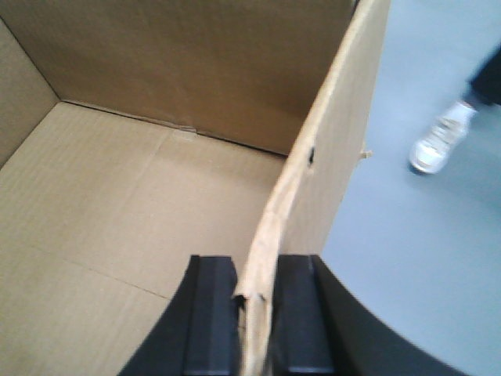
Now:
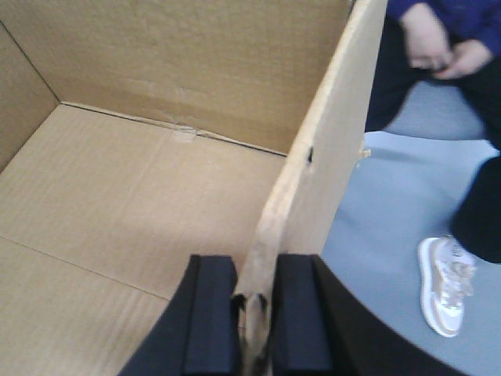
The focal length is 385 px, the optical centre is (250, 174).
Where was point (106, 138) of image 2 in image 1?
[107, 138]
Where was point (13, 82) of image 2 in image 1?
[14, 82]
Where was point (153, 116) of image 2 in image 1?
[154, 116]
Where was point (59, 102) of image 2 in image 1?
[60, 99]
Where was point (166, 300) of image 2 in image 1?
[166, 299]
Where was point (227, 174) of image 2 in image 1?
[229, 175]
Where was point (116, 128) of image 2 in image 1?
[117, 128]
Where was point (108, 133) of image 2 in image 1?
[109, 133]
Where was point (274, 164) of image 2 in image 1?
[276, 165]
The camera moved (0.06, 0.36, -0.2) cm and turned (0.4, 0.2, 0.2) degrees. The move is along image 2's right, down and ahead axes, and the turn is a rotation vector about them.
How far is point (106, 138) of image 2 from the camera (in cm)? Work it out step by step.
In image 1: (107, 138)
Lens distortion: small
With the camera's turn undone = (107, 138) rotated by (-0.4, -0.2, -0.2) degrees = (105, 141)
Disparity in y = 141 - 138 = 3 px, too small to triangulate
Depth ~ 37.0 cm
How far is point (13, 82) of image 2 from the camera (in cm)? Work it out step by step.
In image 1: (14, 82)
Lens distortion: small
With the camera's turn undone = (14, 82) rotated by (-0.4, -0.2, -0.2) degrees = (12, 85)
Disparity in y = 85 - 82 = 3 px, too small to triangulate
Depth ~ 36.8 cm
